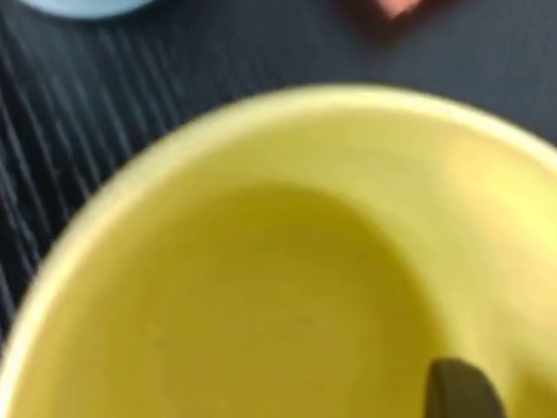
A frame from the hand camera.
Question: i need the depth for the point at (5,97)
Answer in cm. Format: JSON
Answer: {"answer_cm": 19.7}

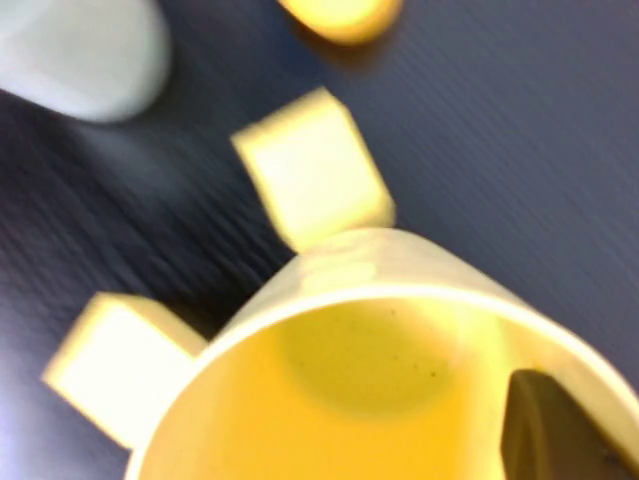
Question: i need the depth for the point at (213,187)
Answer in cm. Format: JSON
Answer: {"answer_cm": 24.6}

